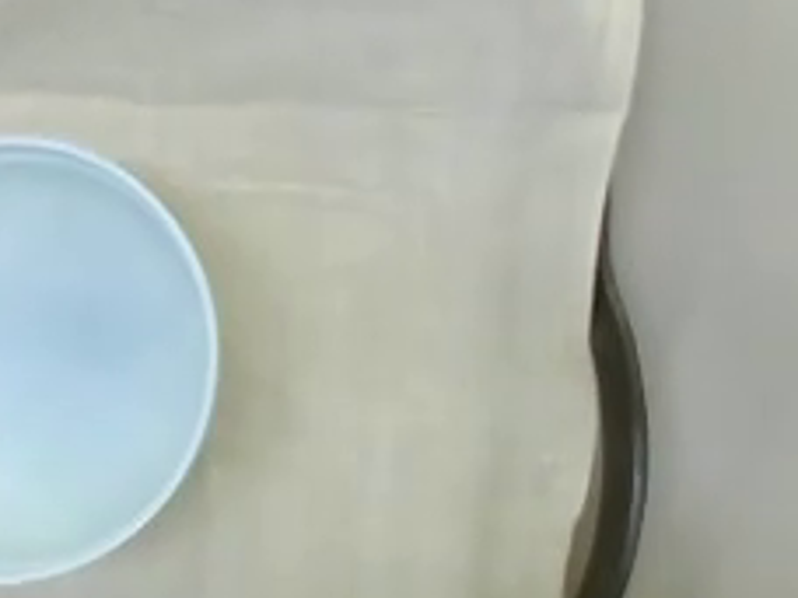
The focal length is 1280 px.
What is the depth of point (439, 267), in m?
0.357
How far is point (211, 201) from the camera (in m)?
0.368
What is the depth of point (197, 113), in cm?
36.9
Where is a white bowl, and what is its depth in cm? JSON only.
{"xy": [12, 358], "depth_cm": 35.7}
